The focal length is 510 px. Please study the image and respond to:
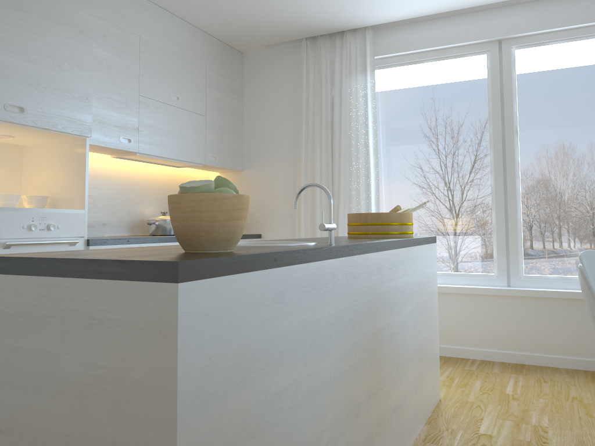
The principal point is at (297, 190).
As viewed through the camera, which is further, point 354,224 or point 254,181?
point 254,181

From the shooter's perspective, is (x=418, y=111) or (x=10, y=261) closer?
(x=10, y=261)

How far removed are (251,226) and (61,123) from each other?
229 cm

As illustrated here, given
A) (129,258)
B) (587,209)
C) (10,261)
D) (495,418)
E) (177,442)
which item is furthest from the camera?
(587,209)

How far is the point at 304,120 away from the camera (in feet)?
15.1

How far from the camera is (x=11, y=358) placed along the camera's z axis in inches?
43.8

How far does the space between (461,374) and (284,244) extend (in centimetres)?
240

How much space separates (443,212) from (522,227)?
23.6 inches

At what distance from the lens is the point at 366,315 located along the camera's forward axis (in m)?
1.87

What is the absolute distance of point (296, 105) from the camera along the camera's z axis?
4.71m

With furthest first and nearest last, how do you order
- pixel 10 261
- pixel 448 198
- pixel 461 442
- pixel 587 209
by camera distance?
pixel 448 198 → pixel 587 209 → pixel 461 442 → pixel 10 261

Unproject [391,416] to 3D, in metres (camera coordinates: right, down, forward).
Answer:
(0.39, 0.92, 2.11)

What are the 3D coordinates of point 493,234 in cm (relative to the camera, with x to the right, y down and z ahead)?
(152, 34, 398)

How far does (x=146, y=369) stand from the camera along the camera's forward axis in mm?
950

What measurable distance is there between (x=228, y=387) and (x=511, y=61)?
3712mm

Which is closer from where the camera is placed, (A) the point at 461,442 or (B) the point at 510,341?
(A) the point at 461,442

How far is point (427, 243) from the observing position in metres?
2.85

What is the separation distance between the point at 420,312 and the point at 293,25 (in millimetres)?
2711

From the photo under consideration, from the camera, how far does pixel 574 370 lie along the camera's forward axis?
11.7 ft

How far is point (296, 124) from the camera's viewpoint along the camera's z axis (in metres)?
4.70

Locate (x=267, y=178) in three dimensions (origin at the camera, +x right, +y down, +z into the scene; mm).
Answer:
(-279, -112, 4800)

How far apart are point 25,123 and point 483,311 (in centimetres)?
333

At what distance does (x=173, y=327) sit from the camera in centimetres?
93
